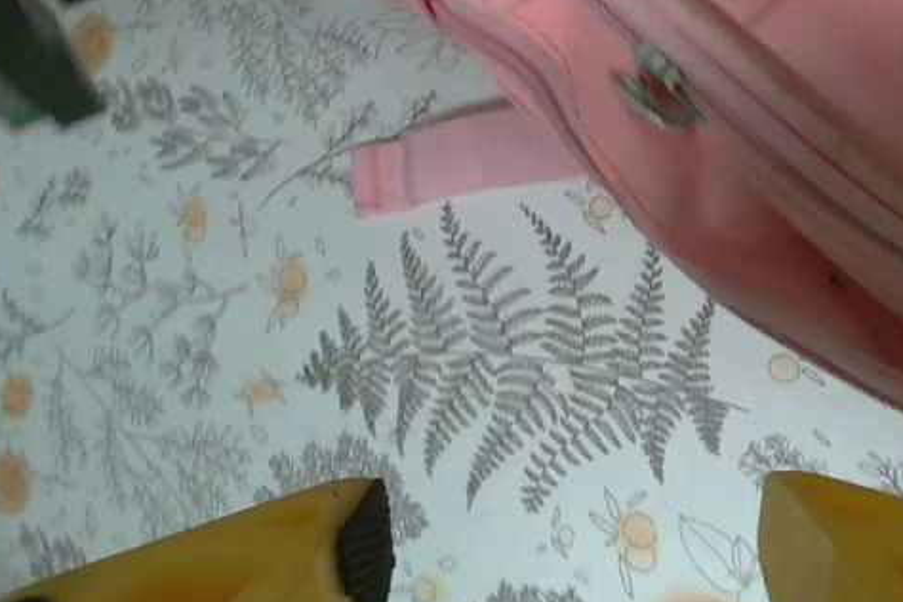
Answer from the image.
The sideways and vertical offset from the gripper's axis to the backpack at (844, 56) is 4.6 cm to the right and 4.5 cm up.
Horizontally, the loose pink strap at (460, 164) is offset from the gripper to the left.
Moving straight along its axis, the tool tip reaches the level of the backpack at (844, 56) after 5.3 cm.
